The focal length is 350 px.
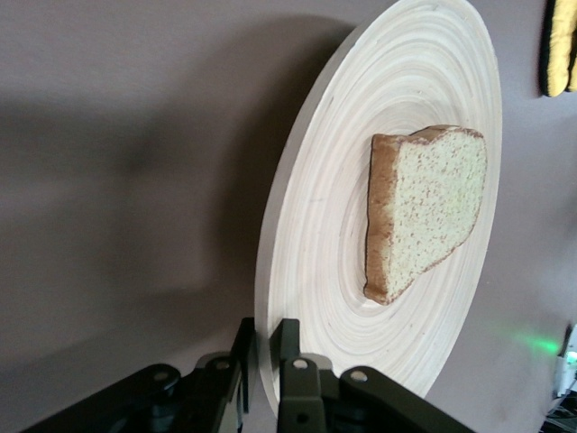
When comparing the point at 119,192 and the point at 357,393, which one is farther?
the point at 119,192

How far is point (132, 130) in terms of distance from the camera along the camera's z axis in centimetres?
15.0

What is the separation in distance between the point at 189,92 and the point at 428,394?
0.419 m

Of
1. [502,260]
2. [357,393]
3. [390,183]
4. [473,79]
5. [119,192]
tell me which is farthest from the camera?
[502,260]

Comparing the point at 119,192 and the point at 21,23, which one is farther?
the point at 119,192

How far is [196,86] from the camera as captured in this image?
16.6 centimetres

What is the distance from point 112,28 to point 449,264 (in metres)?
0.295

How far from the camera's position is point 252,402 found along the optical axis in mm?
223

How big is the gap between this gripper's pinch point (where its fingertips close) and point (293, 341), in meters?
0.031

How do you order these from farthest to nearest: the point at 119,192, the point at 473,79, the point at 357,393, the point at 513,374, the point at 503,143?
the point at 513,374 → the point at 503,143 → the point at 473,79 → the point at 119,192 → the point at 357,393

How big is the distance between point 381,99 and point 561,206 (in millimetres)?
732

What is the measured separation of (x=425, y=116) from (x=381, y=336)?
0.161 metres

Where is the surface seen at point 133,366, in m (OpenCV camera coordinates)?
(-0.075, 0.070, 0.166)

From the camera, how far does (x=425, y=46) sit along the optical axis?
0.659ft

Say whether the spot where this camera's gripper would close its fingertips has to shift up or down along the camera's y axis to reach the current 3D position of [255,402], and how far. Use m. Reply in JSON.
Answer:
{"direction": "down", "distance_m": 0.055}

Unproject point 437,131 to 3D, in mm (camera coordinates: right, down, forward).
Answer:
(98, -60, 232)

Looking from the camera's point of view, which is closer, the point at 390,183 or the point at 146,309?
the point at 146,309

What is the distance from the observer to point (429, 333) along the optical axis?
30.3 cm

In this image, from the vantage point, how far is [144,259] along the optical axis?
0.162 metres

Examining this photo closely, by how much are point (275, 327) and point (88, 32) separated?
0.138m

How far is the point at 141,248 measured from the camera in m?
0.160

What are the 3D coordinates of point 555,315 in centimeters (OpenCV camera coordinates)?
(66.5, 23.8, 87.1)

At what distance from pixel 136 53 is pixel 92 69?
2.0cm

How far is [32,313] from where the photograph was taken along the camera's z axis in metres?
0.136

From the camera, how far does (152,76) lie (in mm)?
152

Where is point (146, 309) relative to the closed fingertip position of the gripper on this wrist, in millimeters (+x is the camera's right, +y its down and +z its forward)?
(-59, -20, 2)

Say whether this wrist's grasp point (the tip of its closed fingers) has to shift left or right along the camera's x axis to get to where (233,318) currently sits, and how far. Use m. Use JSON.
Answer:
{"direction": "left", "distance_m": 0.023}
